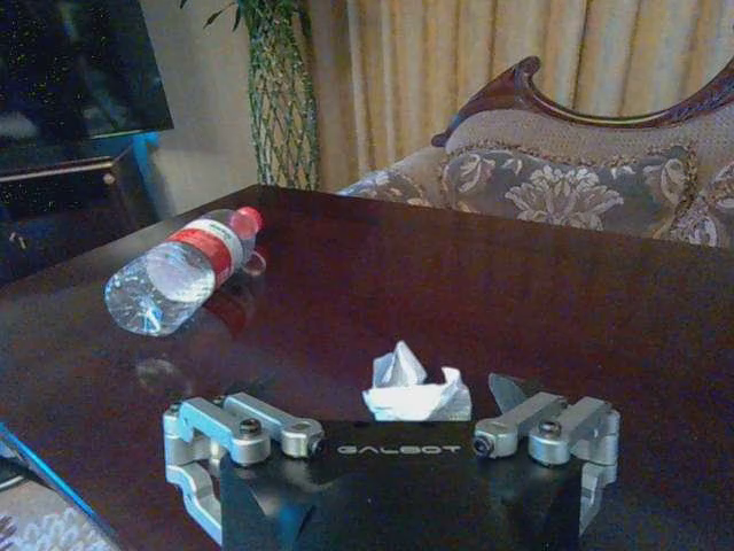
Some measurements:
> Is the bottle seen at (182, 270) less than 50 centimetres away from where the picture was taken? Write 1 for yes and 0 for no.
1
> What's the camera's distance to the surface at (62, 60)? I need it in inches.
73.5 inches.
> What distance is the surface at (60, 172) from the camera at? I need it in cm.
192.4 centimetres.
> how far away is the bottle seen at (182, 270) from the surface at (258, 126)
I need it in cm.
184.7 centimetres.
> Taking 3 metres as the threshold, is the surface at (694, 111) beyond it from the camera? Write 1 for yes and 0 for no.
0
